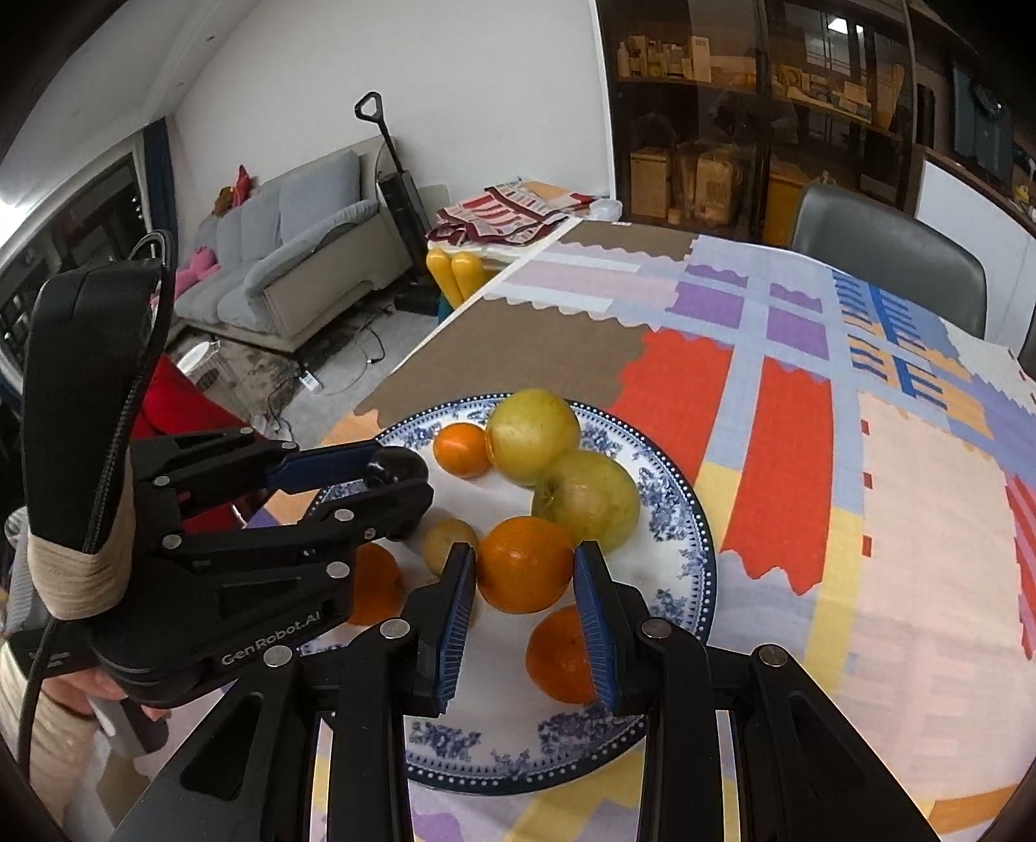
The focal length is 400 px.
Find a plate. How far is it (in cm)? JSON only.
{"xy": [505, 738], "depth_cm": 12.9}
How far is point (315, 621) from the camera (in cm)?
9.2
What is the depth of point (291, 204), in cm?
171.7
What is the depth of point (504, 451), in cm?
19.2
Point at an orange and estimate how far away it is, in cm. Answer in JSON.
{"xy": [523, 565], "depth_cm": 11.3}
